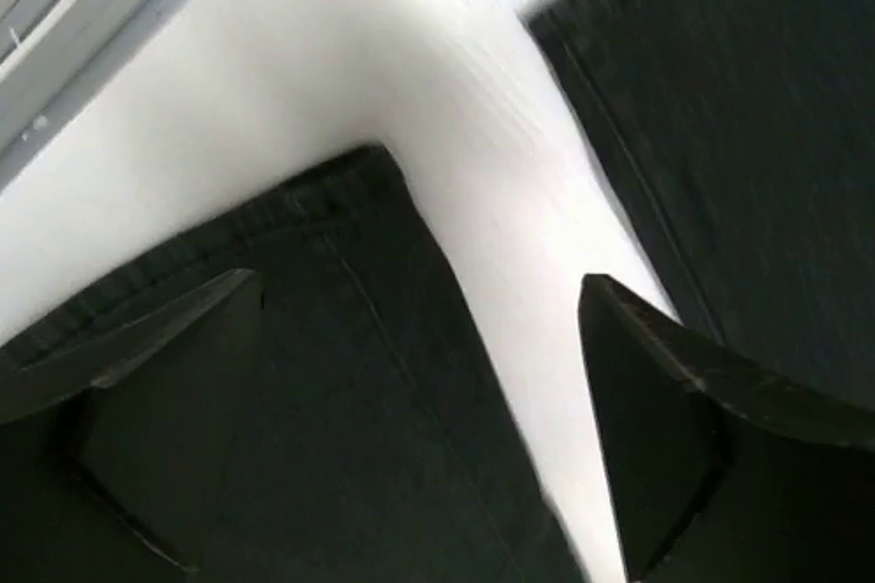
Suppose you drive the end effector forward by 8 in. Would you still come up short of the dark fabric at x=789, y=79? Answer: No.
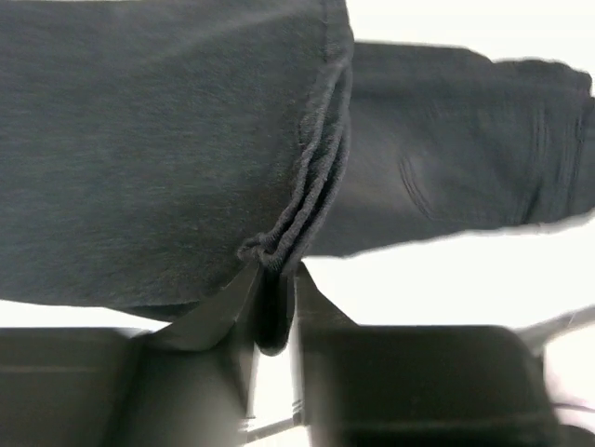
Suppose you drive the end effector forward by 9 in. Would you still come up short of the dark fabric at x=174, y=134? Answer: No.
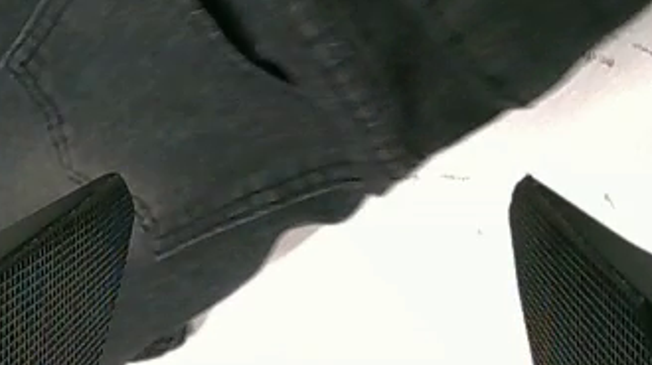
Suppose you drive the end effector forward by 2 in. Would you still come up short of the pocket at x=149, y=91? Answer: Yes.
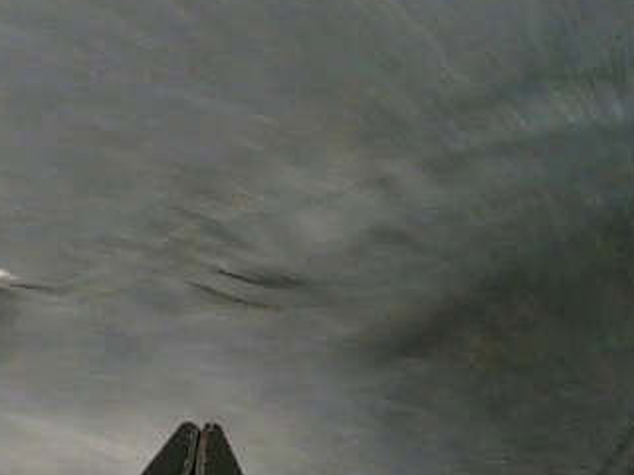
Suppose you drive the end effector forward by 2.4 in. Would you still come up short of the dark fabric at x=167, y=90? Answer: Yes.
